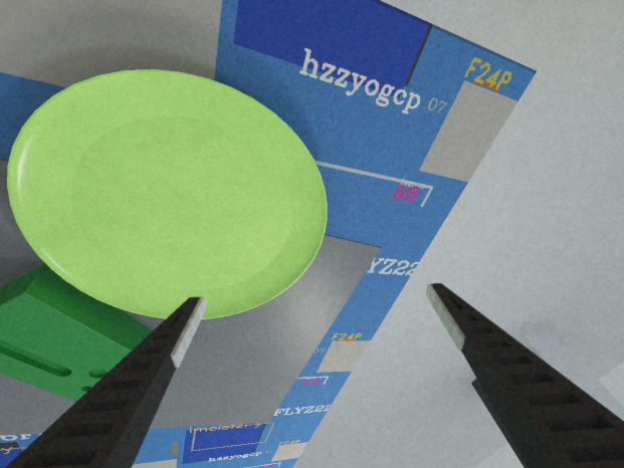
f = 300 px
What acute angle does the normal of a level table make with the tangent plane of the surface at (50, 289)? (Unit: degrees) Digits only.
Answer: 0
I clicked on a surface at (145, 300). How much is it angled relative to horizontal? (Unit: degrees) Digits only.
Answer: 23
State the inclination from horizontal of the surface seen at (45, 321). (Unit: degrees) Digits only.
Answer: 0
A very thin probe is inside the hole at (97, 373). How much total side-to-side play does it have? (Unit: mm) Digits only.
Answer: 14
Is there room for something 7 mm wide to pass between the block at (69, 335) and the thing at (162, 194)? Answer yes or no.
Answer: yes
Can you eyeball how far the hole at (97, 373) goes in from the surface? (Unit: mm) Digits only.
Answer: 4
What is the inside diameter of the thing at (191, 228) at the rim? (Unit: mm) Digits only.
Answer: 197
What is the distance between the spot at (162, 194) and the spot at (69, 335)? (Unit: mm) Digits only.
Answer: 135
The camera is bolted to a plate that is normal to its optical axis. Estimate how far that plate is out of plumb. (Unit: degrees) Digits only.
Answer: 52
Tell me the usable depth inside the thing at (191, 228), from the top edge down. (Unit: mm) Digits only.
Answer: 11
